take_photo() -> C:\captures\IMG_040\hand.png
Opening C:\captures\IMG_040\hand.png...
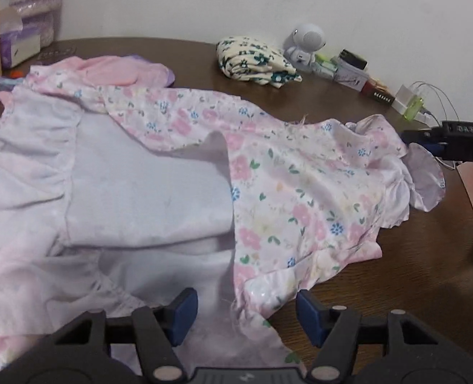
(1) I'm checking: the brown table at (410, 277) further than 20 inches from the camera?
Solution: No
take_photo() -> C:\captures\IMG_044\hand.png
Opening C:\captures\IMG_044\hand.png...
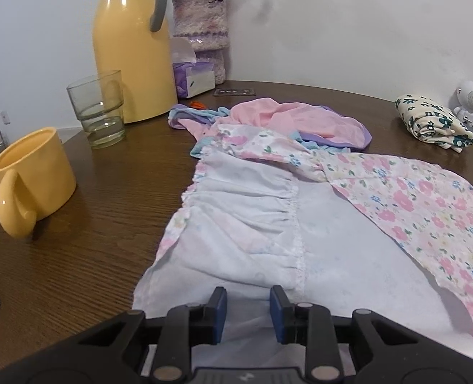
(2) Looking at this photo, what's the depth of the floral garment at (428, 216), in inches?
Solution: 8.6
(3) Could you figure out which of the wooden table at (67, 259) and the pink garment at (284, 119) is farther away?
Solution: pink garment
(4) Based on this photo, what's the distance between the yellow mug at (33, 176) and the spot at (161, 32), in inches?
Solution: 12.4
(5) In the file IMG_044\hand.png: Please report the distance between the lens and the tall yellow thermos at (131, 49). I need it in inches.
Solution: 14.5
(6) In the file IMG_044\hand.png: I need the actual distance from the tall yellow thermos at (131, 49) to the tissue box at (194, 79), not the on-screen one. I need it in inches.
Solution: 6.9
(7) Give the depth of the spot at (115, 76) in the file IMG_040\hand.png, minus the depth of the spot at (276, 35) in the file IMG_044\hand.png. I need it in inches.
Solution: -10.5
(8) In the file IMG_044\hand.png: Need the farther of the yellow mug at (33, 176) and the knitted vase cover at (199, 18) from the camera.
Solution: knitted vase cover
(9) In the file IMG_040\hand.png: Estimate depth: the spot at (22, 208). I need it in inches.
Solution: 5.9
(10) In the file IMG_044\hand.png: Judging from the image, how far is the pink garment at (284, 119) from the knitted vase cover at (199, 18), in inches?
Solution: 14.9
